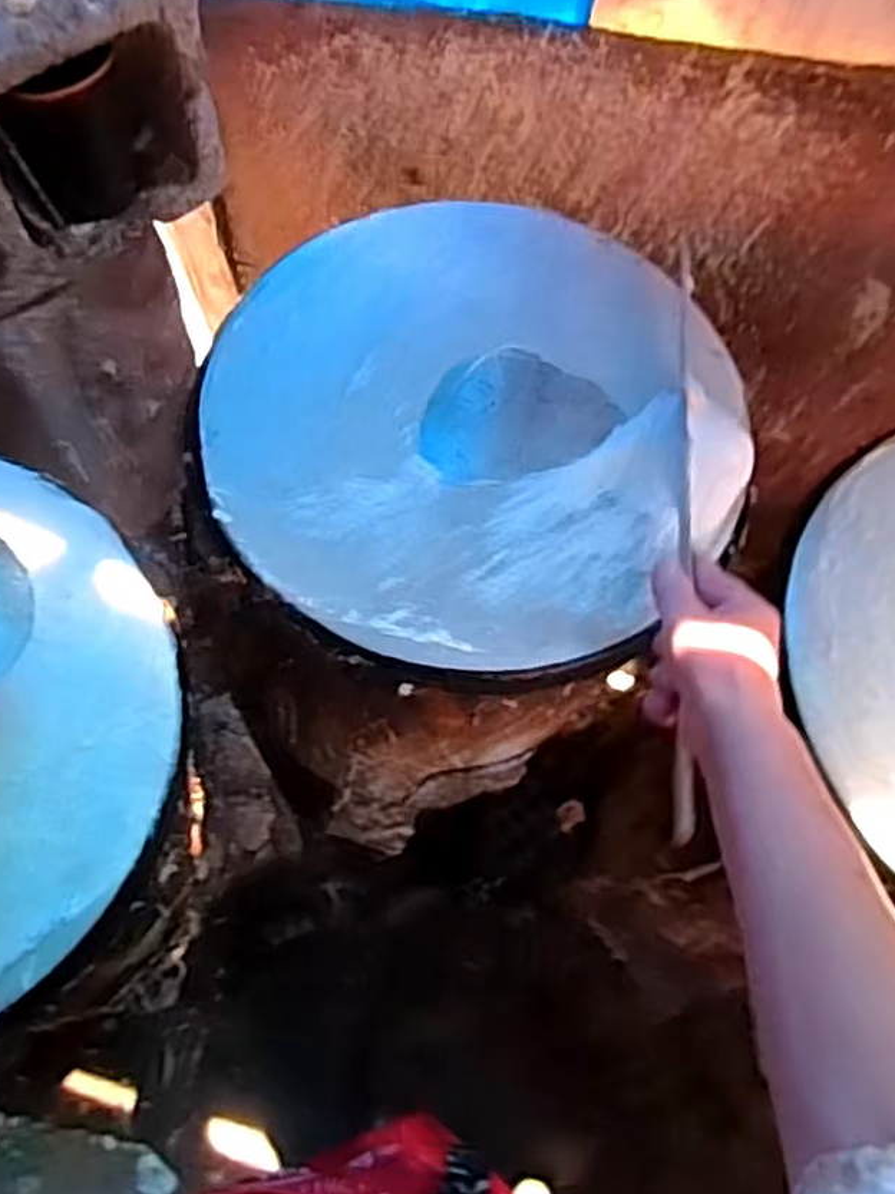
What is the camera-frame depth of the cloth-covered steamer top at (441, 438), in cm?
66.0
